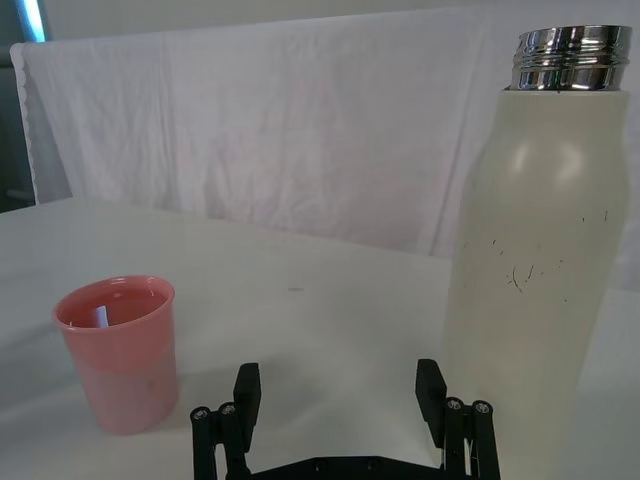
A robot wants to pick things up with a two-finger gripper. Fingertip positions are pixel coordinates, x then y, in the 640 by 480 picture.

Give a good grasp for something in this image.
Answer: [[41, 363], [195, 322]]

